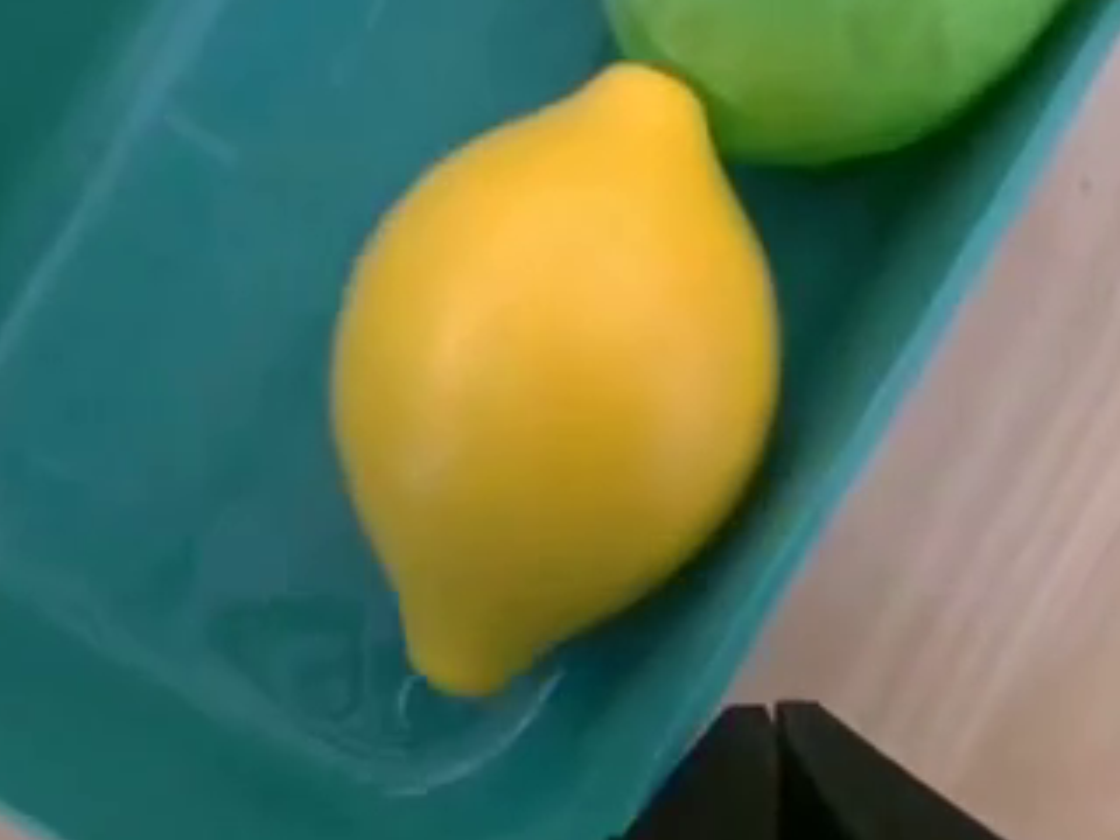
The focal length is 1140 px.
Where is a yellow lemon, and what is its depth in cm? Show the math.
Location: (554, 362)
Opposite edges: (457, 152), (645, 593)
Apparent size = sqrt((645 - 457)**2 + (593 - 152)**2) = 479 px
Physical size ~ 5.1 cm
Depth = focal length * physical size / apparent size = 1140 * 5.1 / 479 = 12.1 cm
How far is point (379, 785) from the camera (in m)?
0.15
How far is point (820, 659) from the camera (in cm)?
15.6
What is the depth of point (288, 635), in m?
0.15
